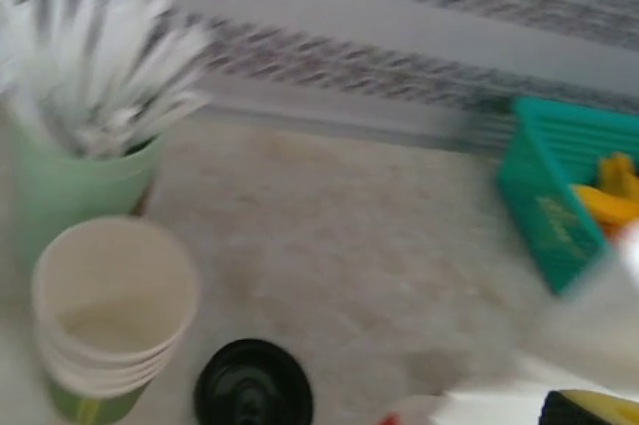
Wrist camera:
Operator: need width of the cup @ <117, 286>
A rough figure will do.
Robot: 81 millimeters
Operator: For this image, determine the depth of the cup @ <117, 286>. A rough figure will do.
Robot: 377 millimeters
